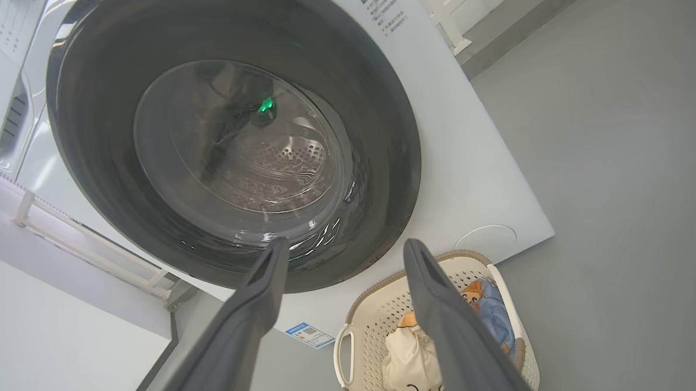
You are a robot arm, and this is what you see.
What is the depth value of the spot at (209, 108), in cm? Estimated at 39.5 centimetres.
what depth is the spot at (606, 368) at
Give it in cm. Close to 35.9 centimetres.
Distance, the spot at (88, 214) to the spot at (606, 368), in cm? Looks like 80.8 centimetres.
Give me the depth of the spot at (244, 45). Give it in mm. It's about 313 millimetres away.
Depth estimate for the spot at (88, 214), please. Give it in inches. About 18.1 inches.
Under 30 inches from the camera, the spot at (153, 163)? yes
